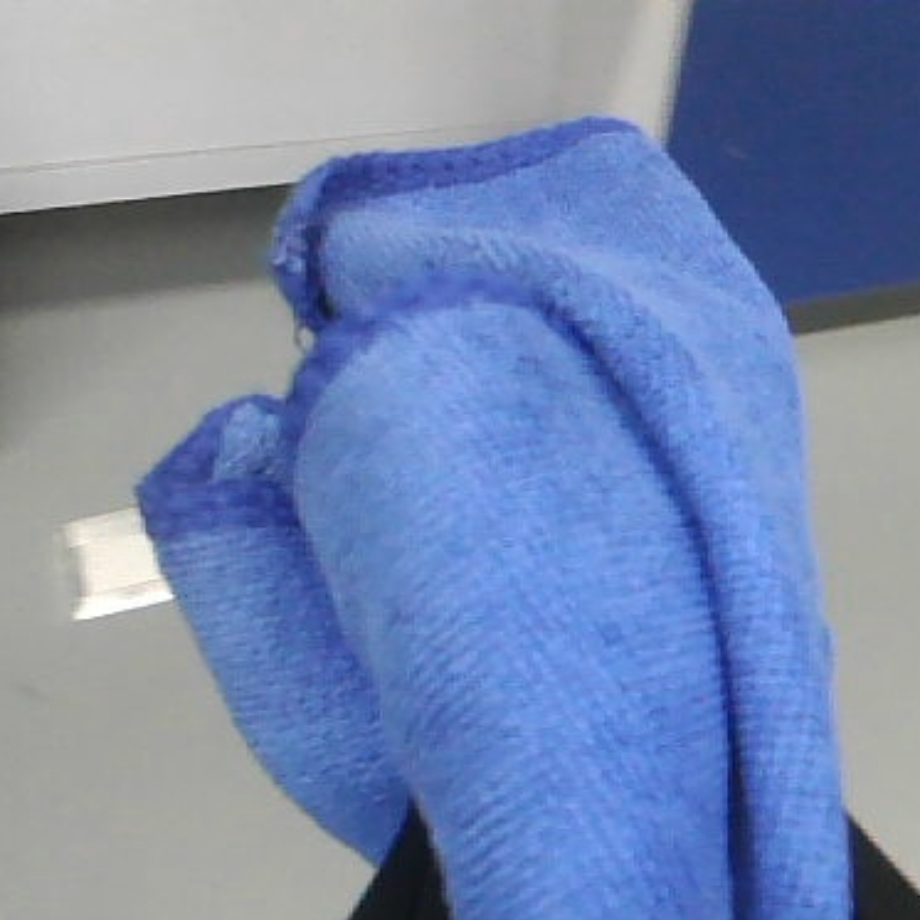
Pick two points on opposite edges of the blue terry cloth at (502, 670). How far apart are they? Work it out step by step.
True size ≈ 5.6 cm
Edges: (228, 703), (828, 631)
Size in the image = √((828 − 228)² + (703 − 631)²) = 604 px
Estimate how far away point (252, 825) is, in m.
1.072
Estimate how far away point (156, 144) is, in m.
1.393
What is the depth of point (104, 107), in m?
1.335
